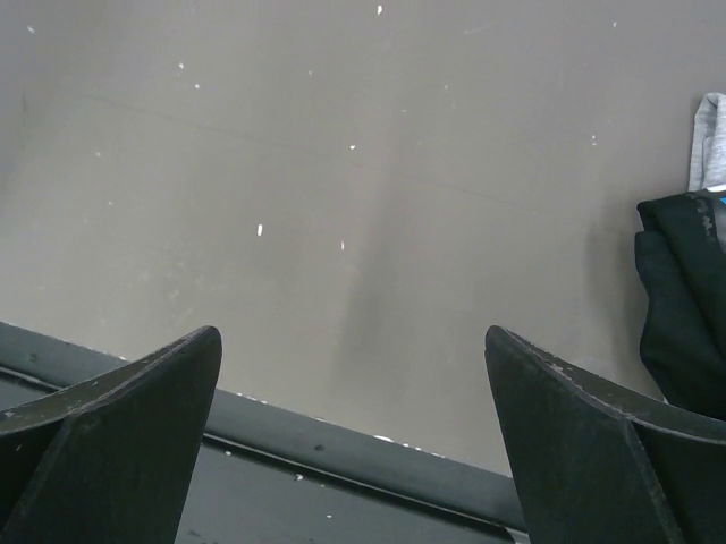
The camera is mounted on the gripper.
Distance of point <98, 262> relative to point <558, 120>, in inches? Leave out the unit.
Answer: 13.9
Pick the nearer of point <93, 83> and point <505, 358>.
Answer: point <505, 358>
Judging from the image, how far is point <587, 173> from point <339, 107>, in inches? Leave out the unit.
Answer: 7.2
From the camera, how far is point <587, 173>, in inches? Leave out the unit.
Answer: 12.1
Depth of point <523, 187> from the viewer, in inches? Leave out the unit.
Answer: 12.2
Let me know the depth of point <558, 120>. I need it in inches. Leave out the unit.
Answer: 12.3
